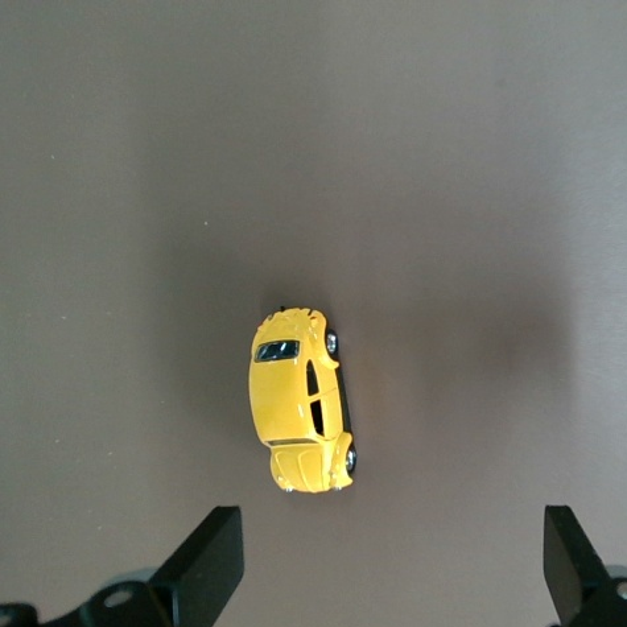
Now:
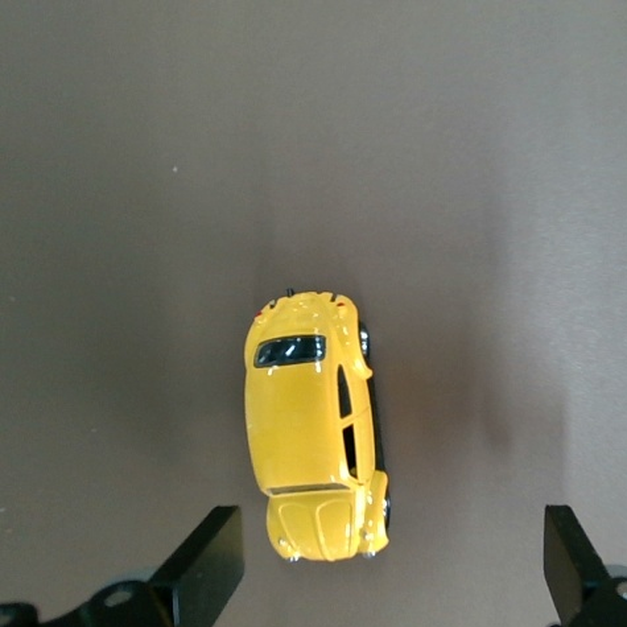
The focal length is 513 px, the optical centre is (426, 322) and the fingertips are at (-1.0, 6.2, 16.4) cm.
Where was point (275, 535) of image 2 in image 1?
[275, 473]
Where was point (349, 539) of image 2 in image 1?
[322, 477]
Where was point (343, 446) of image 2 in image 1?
[311, 414]
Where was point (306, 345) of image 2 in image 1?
[288, 346]
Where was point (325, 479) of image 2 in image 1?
[300, 436]
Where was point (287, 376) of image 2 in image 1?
[275, 368]
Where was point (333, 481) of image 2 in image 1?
[306, 437]
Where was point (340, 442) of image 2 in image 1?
[308, 411]
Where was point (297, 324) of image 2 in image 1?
[283, 332]
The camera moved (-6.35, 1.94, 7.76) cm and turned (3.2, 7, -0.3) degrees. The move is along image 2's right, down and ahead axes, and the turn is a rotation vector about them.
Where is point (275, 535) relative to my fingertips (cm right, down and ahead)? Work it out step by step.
Match in image 1: (275, 473)
Lens distortion: small
Corrected for the turn = (275, 473) rotated by (-3.2, -7, 0.3) degrees = (199, 511)
Parallax in x = 199 - 275 = -76 px
Pixels from centre = 199 - 426 = -227 px
Depth = (focal length * move right - pixels from centre * move ahead) / parallax = (513 * (-6.35) - (-227) * 7.76) / (-76) = (-3257.55 - (-1761.52)) / (-76) = -1496.03 / (-76) = 19.7 cm
Right of the camera = (x - centre x) * depth / focal length = (275 - 426) * 19.7 / 513 = -5.8 cm
Down from the camera = (y - centre y) * depth / focal length = (535 - 322) * 19.7 / 513 = 8.2 cm
Offset = (right, down, depth) - fingertips = (-5.8, 8.2, 19.7) - (-1.0, 6.2, 16.4) = (-4.8, 2.0, 3.3) cm
Between the fingers? no
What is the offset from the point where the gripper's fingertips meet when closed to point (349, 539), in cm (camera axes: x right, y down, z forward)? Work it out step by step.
Match in image 1: (322, 477)
Lens distortion: small
Corrected for the turn = (322, 477) rotated by (-3.2, -7, 0.3) degrees = (251, 514)
Parallax in x = 251 - 349 = -98 px
Pixels from centre = 251 - 426 = -175 px
Depth = (focal length * move right - pixels from centre * move ahead) / parallax = (513 * (-6.35) - (-175) * 7.76) / (-98) = (-3257.55 - (-1358)) / (-98) = -1899.55 / (-98) = 19.4 cm
Right of the camera = (x - centre x) * depth / focal length = (349 - 426) * 19.4 / 513 = -2.9 cm
Down from the camera = (y - centre y) * depth / focal length = (539 - 322) * 19.4 / 513 = 8.2 cm
Offset = (right, down, depth) - fingertips = (-2.9, 8.2, 19.4) - (-1.0, 6.2, 16.4) = (-1.9, 2.0, 3.0) cm
Between the fingers? no
